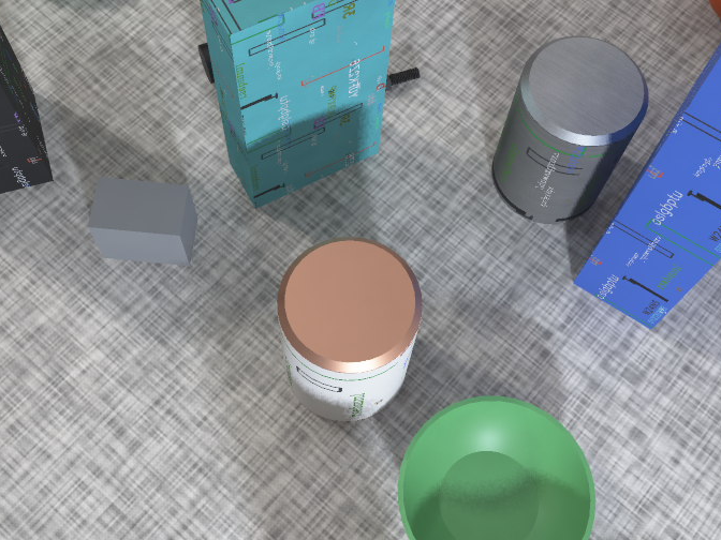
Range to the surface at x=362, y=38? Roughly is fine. 51 cm
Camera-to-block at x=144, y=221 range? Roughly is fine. 56 cm
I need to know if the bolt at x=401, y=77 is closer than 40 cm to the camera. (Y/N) N
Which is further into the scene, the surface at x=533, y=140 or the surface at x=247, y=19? the surface at x=533, y=140
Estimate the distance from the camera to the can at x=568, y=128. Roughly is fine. 53 cm
